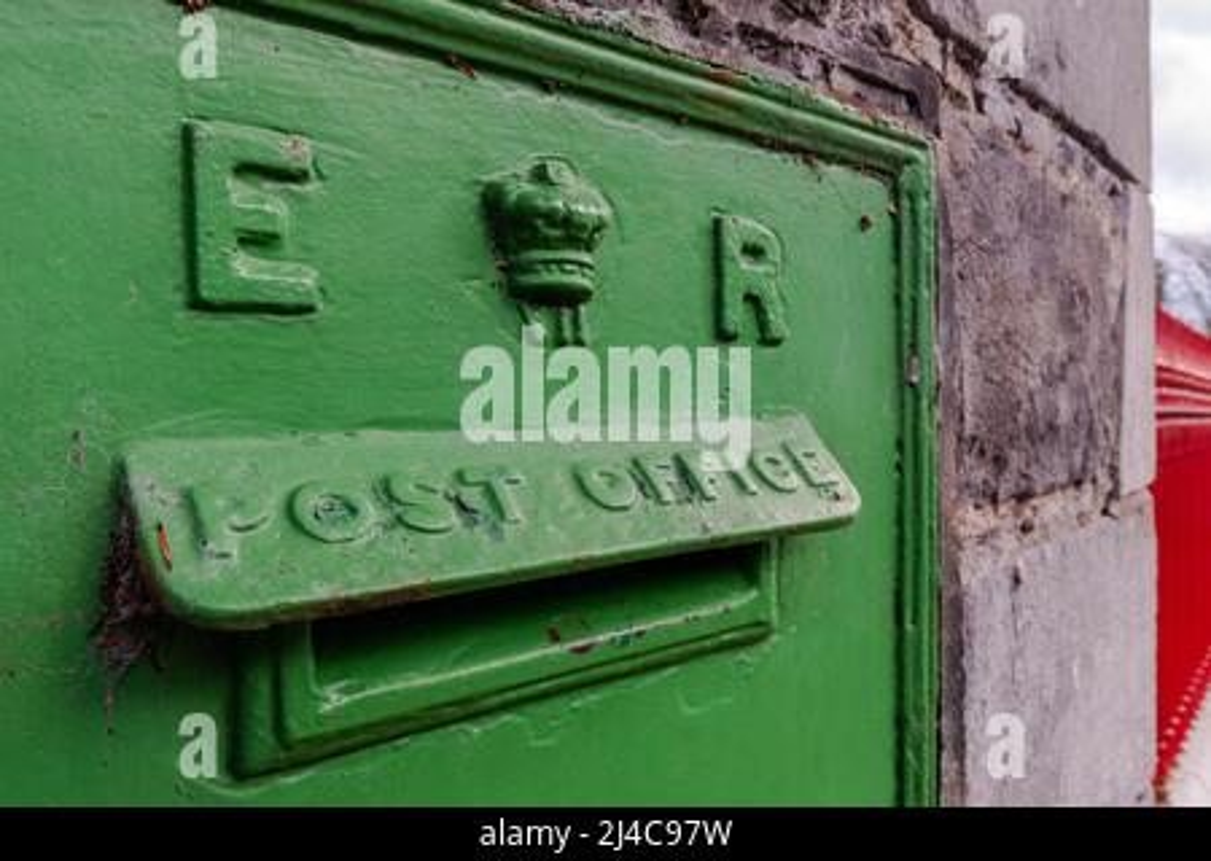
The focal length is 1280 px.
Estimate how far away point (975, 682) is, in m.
0.581
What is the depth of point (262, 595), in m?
0.324
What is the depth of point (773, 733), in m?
0.478
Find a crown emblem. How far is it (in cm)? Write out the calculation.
Location: (550, 240)
Edge pixels: (536, 160), (569, 343)
Apparent span = sqrt((569 - 536)^2 + (343 - 160)^2) = 186 px
Real span ≈ 5.8 cm
Depth = focal length * real span / apparent span = 1280 * 5.8 / 186 = 39.9 cm
